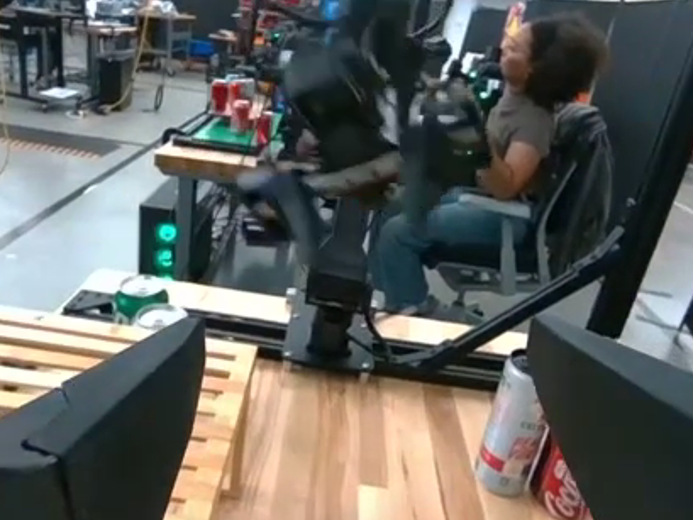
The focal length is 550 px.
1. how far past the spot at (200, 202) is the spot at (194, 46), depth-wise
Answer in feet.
about 10.6 feet
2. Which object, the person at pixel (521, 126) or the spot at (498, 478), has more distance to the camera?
the person at pixel (521, 126)
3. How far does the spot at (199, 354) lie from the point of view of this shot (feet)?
about 0.3 feet
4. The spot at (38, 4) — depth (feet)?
about 15.9 feet
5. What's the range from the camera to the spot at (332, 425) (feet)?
about 2.2 feet
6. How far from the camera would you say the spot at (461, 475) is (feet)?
about 2.1 feet
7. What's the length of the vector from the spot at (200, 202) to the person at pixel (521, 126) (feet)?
about 3.9 feet
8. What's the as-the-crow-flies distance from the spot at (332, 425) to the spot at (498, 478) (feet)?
about 0.7 feet
